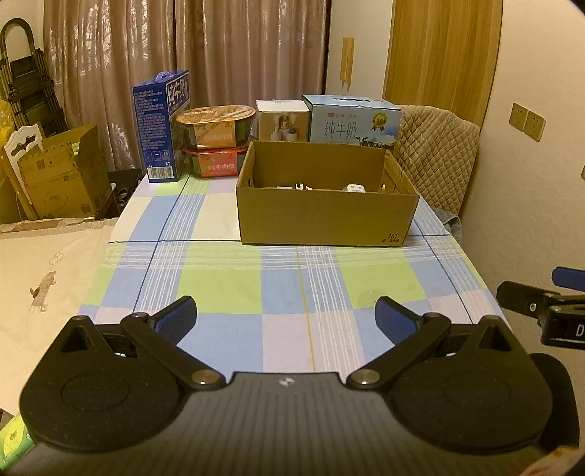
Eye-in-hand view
At what distance from the camera does the spot at column 221, row 243 appear, in mm? A rough figure will do.

531 millimeters.

Depth estimate for the spot at column 117, row 181, please. [mm] A rough figure will do.

1513 millimeters.

Compute the depth of the spot at column 234, row 189 in camera coordinates. [mm] A rough figure will do.

680 millimeters.

Not the pixel distance, the real one: how far is the spot at column 177, row 21 from the spot at column 440, row 26, in mm? A rough figure will do.

1299 millimeters.

Which is farther from the spot the photo was taken from, the spot at column 177, row 21 or the spot at column 440, row 26?

The spot at column 177, row 21.

how far away is the spot at column 355, row 32 from the camera in this shot
[mm] A rough figure will do.

898 millimeters.

please estimate depth for the spot at column 128, row 271
[mm] A rough figure will do.

456 millimeters.

